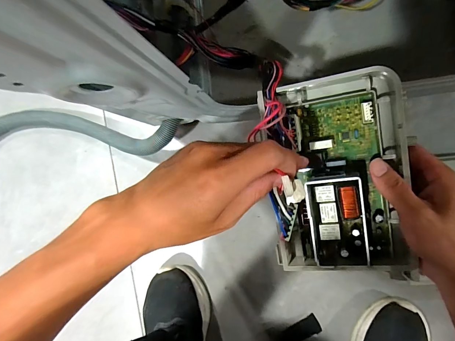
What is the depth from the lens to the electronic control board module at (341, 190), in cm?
26.3
